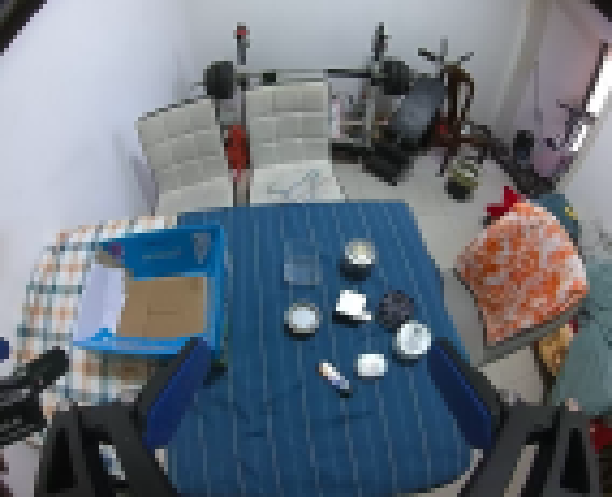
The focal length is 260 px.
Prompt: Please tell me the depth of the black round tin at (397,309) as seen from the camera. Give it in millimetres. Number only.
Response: 484

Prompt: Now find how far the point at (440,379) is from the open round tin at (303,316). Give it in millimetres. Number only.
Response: 408

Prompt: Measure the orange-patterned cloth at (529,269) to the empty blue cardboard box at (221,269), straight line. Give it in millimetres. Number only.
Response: 834

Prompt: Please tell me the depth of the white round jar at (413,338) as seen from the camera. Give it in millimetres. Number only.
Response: 436

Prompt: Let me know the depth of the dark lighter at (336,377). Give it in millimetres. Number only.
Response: 426

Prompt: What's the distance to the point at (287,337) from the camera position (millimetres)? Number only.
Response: 481

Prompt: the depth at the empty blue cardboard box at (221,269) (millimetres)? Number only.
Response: 447

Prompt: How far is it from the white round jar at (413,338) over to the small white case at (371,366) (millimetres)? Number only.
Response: 94

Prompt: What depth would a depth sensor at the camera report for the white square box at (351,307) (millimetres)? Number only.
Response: 488

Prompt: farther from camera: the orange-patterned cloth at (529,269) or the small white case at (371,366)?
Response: orange-patterned cloth

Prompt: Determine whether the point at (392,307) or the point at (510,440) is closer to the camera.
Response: point at (510,440)

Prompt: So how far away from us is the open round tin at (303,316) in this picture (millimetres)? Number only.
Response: 486

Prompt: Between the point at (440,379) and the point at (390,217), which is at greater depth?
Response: point at (390,217)

